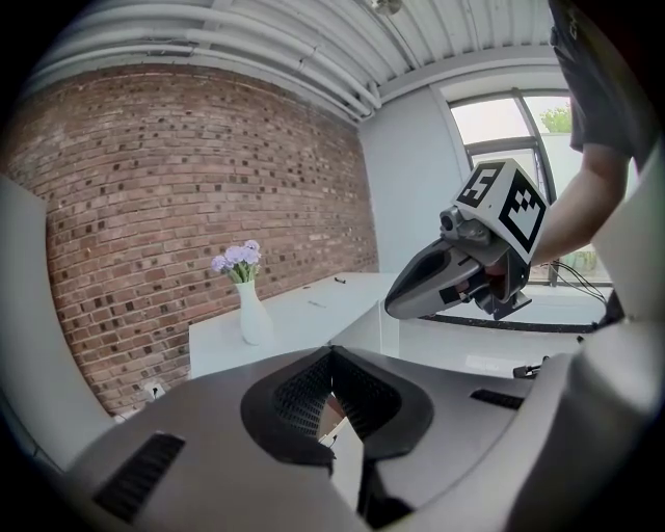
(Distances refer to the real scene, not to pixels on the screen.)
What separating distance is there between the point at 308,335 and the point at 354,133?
92.51 inches

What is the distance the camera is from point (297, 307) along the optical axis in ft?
2.53

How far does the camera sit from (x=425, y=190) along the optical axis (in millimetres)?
1468

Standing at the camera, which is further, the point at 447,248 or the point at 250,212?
the point at 250,212

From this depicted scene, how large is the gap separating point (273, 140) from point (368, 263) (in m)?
1.55

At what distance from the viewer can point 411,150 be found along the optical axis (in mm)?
1429

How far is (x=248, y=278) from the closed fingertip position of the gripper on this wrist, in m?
0.42

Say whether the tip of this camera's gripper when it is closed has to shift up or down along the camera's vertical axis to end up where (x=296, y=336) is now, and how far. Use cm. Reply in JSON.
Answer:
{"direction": "down", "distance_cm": 18.7}

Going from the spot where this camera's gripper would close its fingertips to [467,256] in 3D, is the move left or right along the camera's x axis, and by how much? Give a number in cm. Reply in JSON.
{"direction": "right", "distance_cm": 12.3}

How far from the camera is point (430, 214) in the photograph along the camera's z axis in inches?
59.02

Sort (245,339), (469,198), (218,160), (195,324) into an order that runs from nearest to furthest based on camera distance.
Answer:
1. (469,198)
2. (245,339)
3. (195,324)
4. (218,160)

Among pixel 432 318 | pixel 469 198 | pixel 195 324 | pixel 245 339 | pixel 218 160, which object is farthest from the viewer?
pixel 432 318

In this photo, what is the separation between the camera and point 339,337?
1189 millimetres

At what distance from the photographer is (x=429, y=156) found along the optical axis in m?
1.33

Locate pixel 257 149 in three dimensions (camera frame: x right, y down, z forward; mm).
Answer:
(-521, -812, 881)

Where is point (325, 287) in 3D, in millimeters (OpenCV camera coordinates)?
(-46, 145, 1063)

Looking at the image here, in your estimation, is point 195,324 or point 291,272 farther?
point 291,272

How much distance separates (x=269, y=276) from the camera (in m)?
0.99

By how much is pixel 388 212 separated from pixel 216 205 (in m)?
1.74

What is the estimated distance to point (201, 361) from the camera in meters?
0.37

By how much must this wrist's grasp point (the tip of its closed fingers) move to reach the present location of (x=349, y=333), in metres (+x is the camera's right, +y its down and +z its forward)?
(0.118, 0.439, 0.987)

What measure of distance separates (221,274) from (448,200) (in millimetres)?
2041

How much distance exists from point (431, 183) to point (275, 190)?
5.086 ft

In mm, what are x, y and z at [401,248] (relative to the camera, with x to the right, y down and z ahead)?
(836, -208, 1806)

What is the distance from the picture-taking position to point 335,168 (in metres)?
1.43

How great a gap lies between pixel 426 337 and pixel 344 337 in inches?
37.92

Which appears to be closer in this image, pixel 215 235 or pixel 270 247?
pixel 215 235
